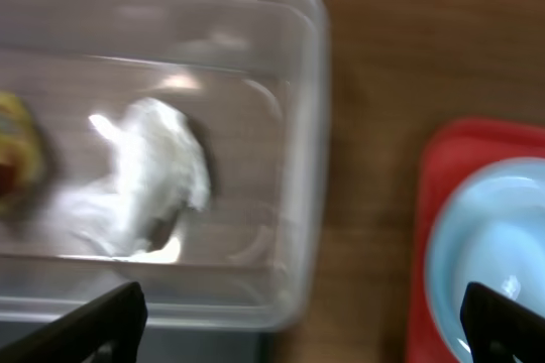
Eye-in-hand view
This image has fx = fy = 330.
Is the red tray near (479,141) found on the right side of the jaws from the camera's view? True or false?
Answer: true
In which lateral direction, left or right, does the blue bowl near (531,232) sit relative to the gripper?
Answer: To reach the blue bowl near (531,232), the hand has to go right.
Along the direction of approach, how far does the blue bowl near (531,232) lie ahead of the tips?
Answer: Depth-wise, along the approach, the blue bowl near (531,232) lies in front of the fingers by 15 centimeters.
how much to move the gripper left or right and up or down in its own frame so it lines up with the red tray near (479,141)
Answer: The sideways and vertical offset from the gripper's axis to the red tray near (479,141) is 15 centimeters to the right and 2 centimeters down.
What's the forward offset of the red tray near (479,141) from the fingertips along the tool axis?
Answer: The approach-axis offset between the TCP and the red tray near (479,141) is 20 centimeters.
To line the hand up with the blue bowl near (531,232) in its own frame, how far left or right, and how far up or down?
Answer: In gripper coordinates, pointing the fingers straight at the blue bowl near (531,232) calls for a shift of 19 centimeters to the right and 8 centimeters down.
